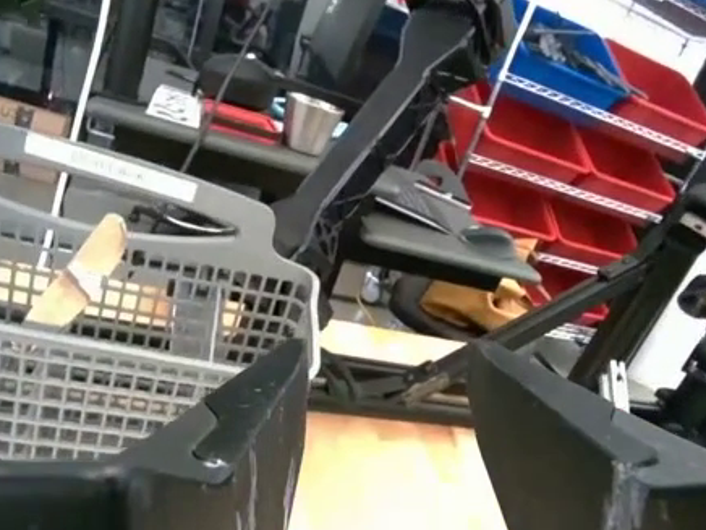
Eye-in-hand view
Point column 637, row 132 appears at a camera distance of 89.2 in.
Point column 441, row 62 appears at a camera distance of 16.6 in.
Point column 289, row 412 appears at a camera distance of 3.1 in.
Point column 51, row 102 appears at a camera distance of 108.8 in.
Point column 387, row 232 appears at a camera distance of 34.0 in.
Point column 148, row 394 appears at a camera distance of 11.5 in.
